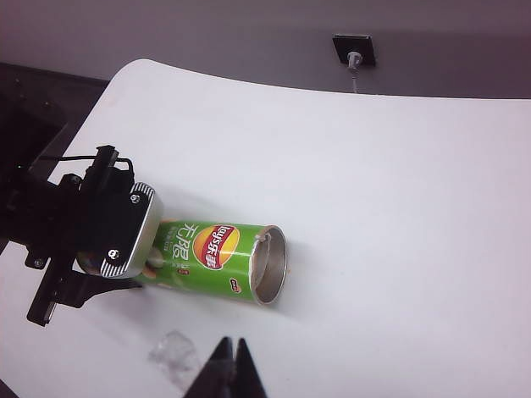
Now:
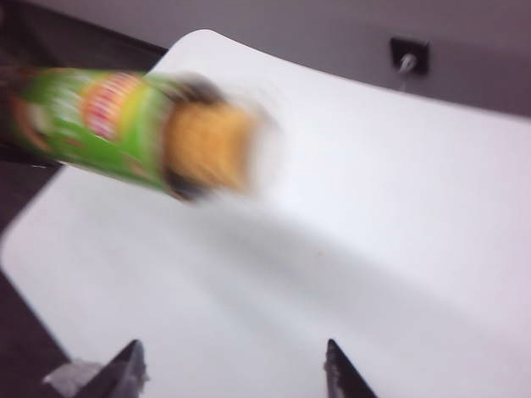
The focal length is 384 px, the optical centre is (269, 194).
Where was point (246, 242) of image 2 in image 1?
hidden
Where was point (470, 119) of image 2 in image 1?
[413, 109]
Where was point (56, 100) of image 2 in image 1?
moved
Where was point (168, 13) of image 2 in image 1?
[113, 48]
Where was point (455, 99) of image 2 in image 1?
[406, 88]
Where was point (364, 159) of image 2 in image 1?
[317, 166]
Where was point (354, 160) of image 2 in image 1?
[307, 169]
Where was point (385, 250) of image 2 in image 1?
[351, 257]
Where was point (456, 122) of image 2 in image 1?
[400, 114]
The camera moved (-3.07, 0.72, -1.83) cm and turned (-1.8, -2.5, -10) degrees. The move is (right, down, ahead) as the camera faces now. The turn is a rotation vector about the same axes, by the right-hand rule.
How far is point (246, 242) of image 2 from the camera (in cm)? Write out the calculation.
Match in image 1: hidden, so can't triangulate
Depth by eye ≈ 42.4 cm
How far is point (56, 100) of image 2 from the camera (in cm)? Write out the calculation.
Match in image 1: it moved, so can't triangulate
Depth by eye ≈ 22.9 cm
